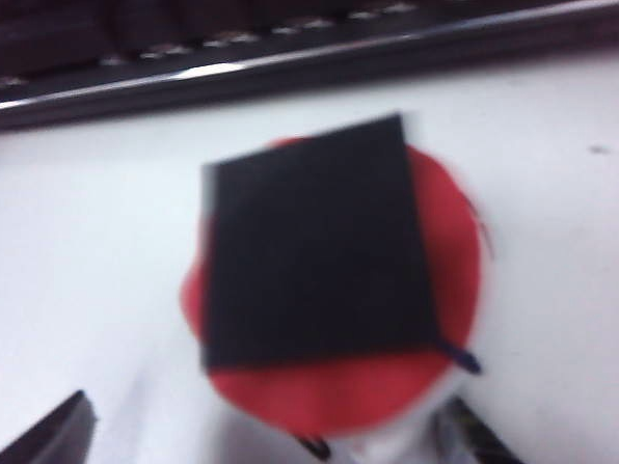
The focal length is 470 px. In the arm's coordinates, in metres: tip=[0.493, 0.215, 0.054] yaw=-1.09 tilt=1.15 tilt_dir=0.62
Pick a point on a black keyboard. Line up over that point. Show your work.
Black keyboard: pixel (73, 41)
Spot straight below the gripper: (265, 397)
Gap right in the picture ~ -0.071 m
Gap up in the picture ~ 0.113 m
Picture right, in the arm's axes = (cos(yaw), sin(yaw)) = (cos(-1.09), sin(-1.09)) = (0.462, -0.887)
Picture up, in the arm's axes = (-sin(yaw), cos(yaw)) = (0.887, 0.462)
Move = gap right * picture right + gap up * picture up = -0.071 * (0.462, -0.887) + 0.113 * (0.887, 0.462) = (0.067, 0.115) m
New position = tip + move = (0.493, 0.215) + (0.067, 0.115) = (0.560, 0.330) m
Length of the move = sqrt(0.067**2 + 0.115**2) = 0.133 m
Lined up to begin with (within 0.02 m)? 0.133 >= 0.02, so no
